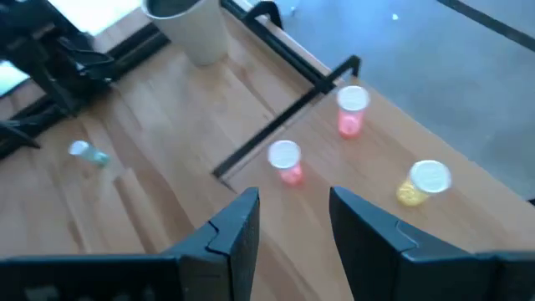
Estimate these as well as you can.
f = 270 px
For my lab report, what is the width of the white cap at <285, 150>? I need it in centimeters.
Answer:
2.8 centimeters.
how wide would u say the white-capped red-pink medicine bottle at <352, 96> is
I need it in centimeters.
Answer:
2.3 centimeters.
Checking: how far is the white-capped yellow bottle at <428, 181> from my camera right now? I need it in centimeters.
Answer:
20.4 centimeters.
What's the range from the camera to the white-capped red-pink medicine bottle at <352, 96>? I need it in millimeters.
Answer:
246 millimeters.
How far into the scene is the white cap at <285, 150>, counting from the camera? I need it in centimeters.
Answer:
23.6 centimeters.
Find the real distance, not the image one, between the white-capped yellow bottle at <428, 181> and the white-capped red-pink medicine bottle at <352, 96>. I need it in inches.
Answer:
3.7 inches.
